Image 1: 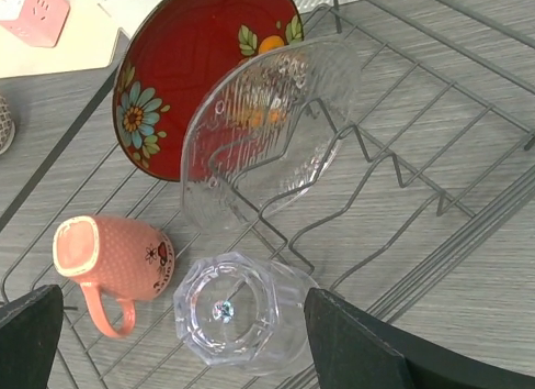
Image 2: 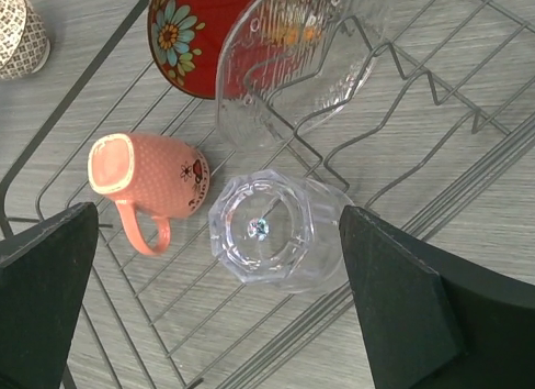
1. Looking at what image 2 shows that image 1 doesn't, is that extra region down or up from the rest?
Down
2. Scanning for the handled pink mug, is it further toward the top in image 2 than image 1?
Yes
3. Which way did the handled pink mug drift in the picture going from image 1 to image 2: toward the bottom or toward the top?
Toward the top
